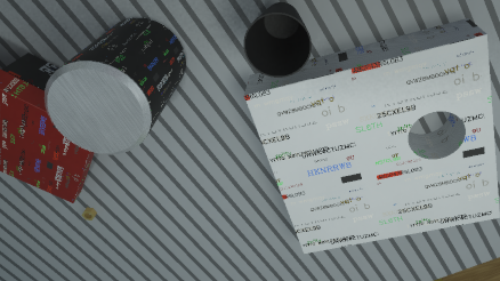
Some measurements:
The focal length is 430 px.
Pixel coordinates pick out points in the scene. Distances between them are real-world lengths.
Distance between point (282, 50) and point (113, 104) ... 14.0 cm
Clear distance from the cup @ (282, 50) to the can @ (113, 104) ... 6.6 cm
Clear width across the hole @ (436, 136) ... 4.9 cm
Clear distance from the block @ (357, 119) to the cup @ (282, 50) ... 1.9 cm
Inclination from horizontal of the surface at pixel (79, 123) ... 0°
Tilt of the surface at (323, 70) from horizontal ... 89°
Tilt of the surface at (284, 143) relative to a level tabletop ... 0°
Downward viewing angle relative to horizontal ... 57°
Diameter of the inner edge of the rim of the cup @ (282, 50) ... 4.8 cm
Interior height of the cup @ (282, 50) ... 6.2 cm
